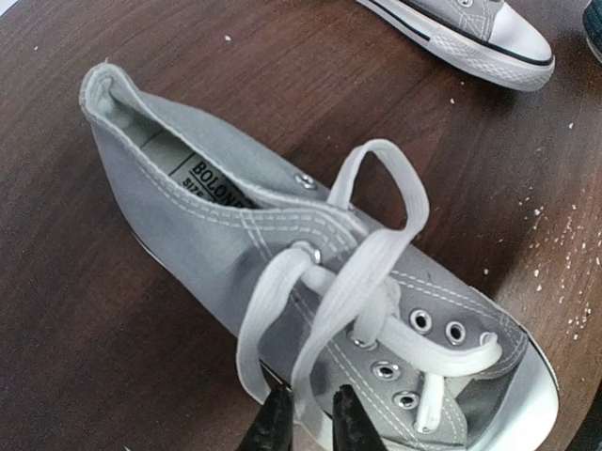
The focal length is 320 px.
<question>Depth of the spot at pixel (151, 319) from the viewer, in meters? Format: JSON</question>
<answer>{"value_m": 0.139}</answer>
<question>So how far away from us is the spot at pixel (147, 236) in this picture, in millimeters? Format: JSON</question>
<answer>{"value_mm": 110}</answer>
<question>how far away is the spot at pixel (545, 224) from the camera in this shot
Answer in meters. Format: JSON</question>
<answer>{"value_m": 0.169}</answer>
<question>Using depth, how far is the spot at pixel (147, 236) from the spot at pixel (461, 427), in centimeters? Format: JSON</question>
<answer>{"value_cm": 14.1}</answer>
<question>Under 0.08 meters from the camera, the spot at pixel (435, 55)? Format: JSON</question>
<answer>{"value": false}</answer>
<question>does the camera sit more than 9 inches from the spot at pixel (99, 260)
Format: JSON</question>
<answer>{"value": false}</answer>
